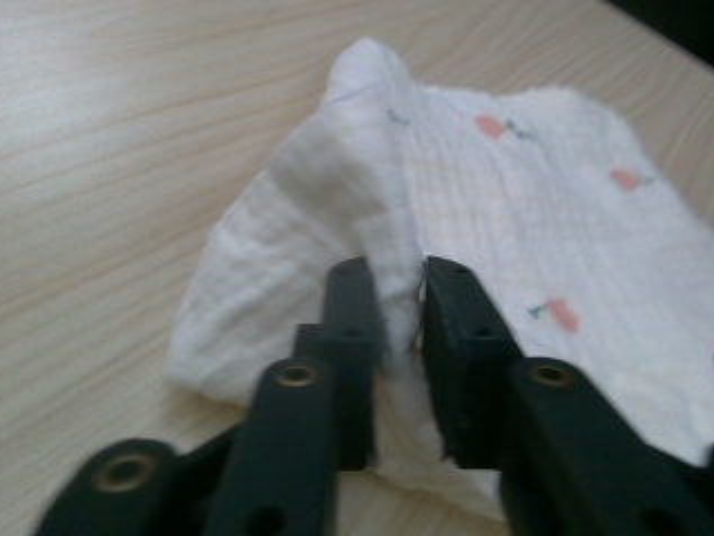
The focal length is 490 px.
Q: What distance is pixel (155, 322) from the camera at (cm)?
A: 13.0 cm
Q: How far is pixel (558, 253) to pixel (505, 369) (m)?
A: 0.126 m
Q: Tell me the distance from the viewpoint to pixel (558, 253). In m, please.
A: 0.187 m
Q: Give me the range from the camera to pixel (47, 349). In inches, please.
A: 4.6 in
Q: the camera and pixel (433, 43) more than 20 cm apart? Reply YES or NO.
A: YES
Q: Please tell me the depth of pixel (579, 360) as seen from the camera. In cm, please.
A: 15.7 cm
